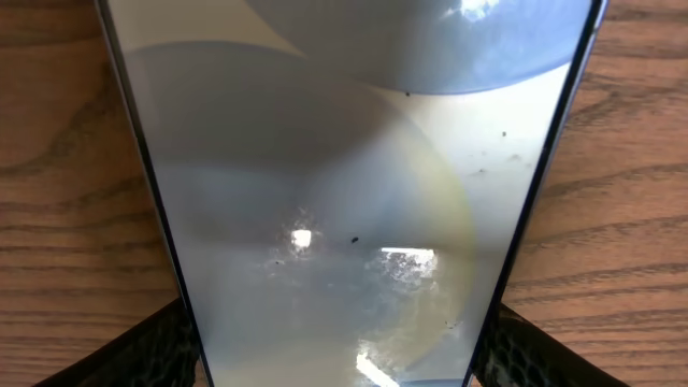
Q: distance between the spot at [655, 141] and the spot at [522, 171], in millimetres?
Answer:
27 mm
Q: distance between the spot at [267, 276] and the spot at [545, 329], in millimetres?
Answer:
78 mm
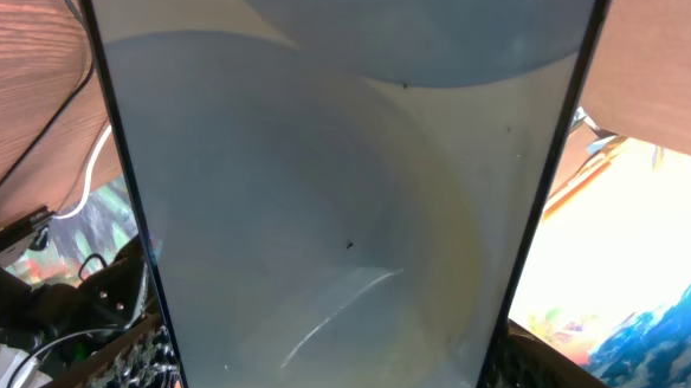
Q: distance between the spot at [291, 343] and the spot at [198, 336], in millimetres?
Answer:
21 mm
Q: distance between the spot at [144, 332] and the spot at [198, 227], in millimetres?
Answer:
27 mm
